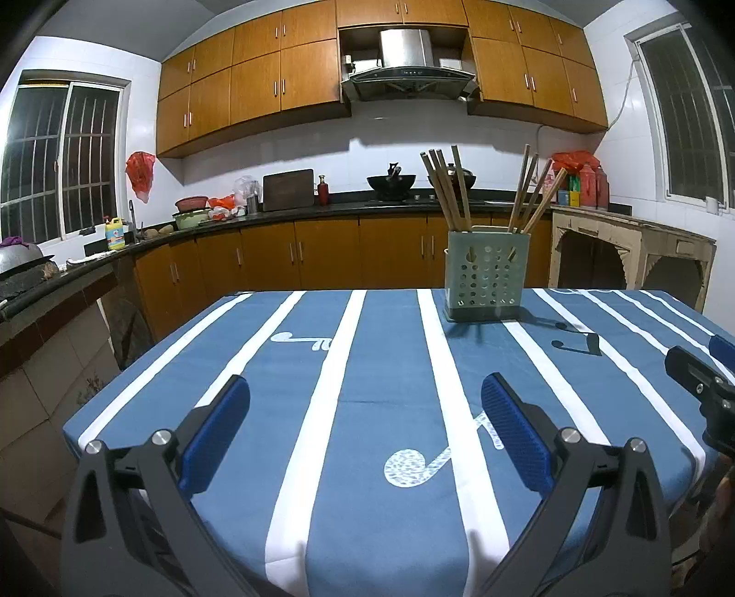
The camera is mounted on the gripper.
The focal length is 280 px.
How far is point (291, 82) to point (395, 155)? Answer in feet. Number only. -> 3.1
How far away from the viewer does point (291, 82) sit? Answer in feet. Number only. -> 4.7
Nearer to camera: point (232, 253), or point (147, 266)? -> point (147, 266)
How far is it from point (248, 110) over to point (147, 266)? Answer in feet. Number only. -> 4.0
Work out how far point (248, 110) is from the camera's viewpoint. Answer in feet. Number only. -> 5.0
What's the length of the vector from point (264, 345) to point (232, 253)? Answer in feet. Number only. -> 5.0
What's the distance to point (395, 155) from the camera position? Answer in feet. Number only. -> 6.2
